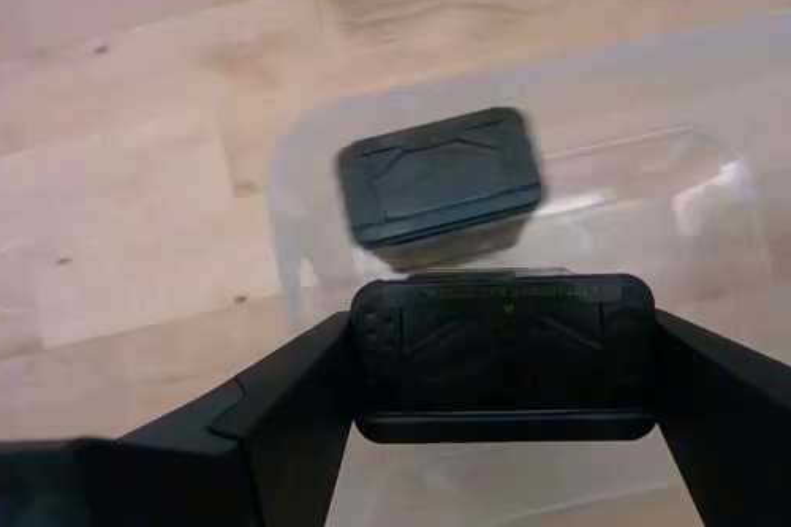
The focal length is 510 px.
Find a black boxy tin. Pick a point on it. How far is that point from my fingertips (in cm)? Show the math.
Where the fingertips would meet: pixel (491, 336), depth ~ 11.0 cm
Black boxy tin: pixel (442, 181), depth ~ 14.5 cm
Ahead = object depth - fingertip depth = 14.5 - 11.0 = 3.5 cm
Right of the fingertips ~ -1.1 cm
Down from the fingertips ~ -3.8 cm
Total distance = sqrt(ahead**2 + right**2 + down**2) = sqrt(3.5**2 + (-1.1)**2 + (-3.8)**2) = 5.3 cm
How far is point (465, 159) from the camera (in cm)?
14.6
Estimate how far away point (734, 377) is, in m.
0.070
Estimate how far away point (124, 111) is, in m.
0.240
